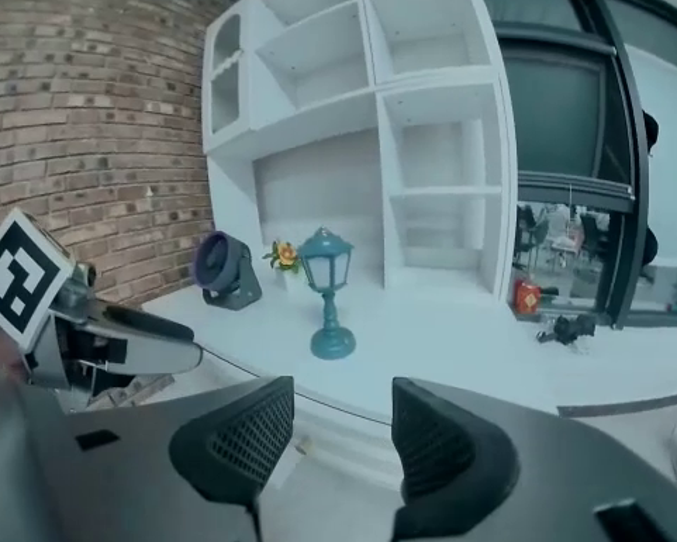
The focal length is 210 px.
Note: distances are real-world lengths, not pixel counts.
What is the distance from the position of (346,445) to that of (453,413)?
26.1 cm

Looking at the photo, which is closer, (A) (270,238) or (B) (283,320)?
(B) (283,320)

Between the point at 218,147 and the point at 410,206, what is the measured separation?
745 millimetres

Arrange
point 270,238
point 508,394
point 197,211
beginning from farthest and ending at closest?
point 270,238 > point 197,211 > point 508,394

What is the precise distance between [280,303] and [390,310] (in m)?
0.269

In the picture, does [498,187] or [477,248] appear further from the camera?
[477,248]

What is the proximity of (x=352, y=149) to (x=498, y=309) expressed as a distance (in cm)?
74.2

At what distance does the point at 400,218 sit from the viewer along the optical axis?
59.6 centimetres

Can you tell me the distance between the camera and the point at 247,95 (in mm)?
551

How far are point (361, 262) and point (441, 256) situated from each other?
285 mm

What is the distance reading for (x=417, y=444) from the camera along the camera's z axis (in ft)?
0.229

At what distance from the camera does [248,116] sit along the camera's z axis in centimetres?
57.1

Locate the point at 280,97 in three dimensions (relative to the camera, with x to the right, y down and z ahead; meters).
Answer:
(-0.217, -0.652, 0.667)

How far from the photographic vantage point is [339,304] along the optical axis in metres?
0.492

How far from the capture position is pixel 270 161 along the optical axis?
0.941m

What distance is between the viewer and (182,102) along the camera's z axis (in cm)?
66.2

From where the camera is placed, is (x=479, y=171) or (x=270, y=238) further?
(x=270, y=238)

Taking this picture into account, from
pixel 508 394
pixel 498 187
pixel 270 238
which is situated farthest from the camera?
pixel 270 238

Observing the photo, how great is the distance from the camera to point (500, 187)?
367 mm

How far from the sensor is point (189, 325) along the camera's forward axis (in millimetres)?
425

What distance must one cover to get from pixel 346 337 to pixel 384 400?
11.9cm

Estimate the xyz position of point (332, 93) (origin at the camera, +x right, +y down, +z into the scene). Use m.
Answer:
(-0.022, -0.667, 0.674)

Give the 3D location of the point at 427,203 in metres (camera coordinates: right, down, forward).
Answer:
(0.318, -0.244, 0.719)
